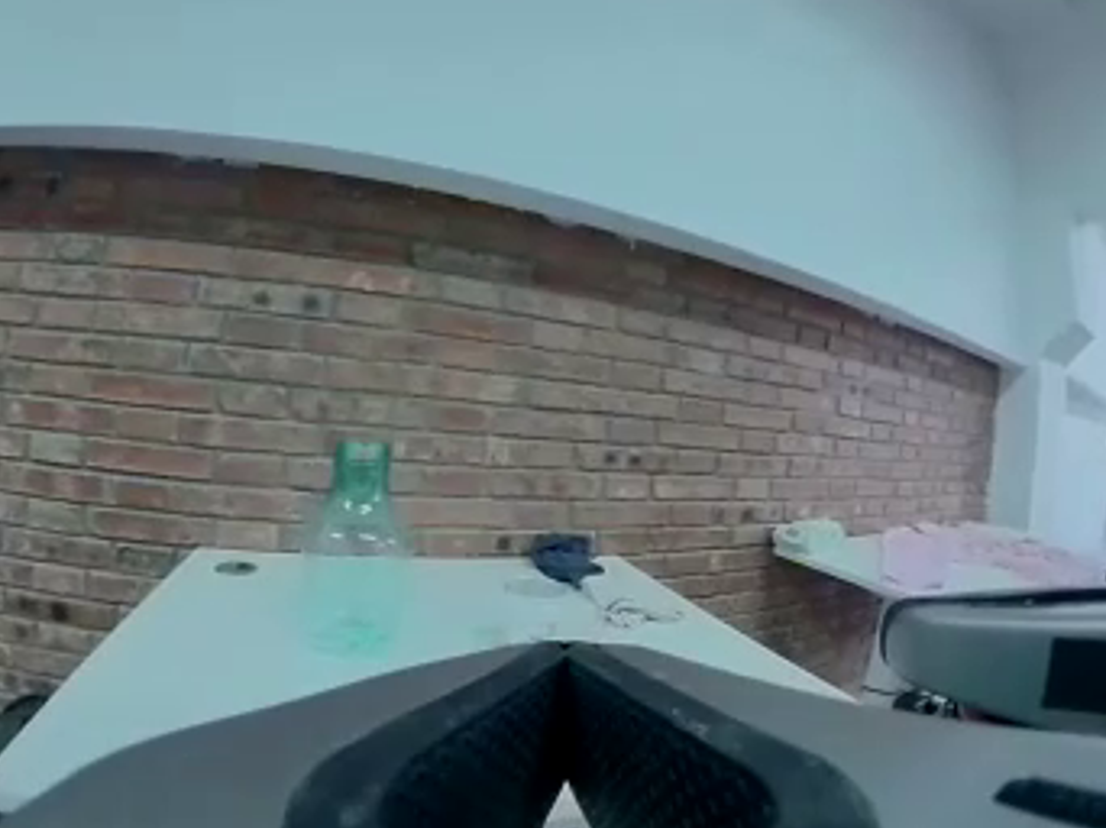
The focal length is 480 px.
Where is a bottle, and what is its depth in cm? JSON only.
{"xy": [354, 541], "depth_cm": 48.2}
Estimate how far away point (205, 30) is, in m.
0.546
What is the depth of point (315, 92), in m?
0.620
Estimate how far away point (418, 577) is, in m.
0.737
